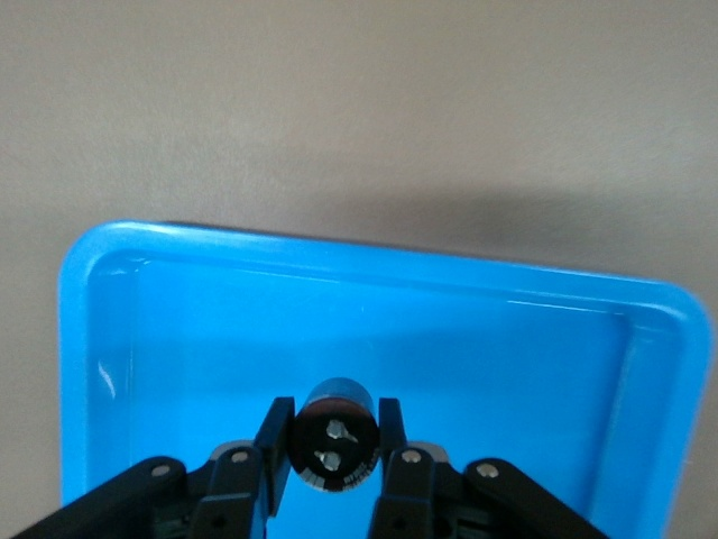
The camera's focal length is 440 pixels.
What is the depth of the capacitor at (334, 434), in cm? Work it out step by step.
Actual size ≈ 2.8 cm
Edges: (291, 434), (378, 434)
Apparent size = 378 - 291 = 87 px
Depth = focal length * actual size / apparent size = 440 * 2.8 / 87 = 14.2 cm
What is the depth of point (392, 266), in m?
0.212
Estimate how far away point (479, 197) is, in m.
0.238
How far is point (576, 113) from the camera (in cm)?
23.1
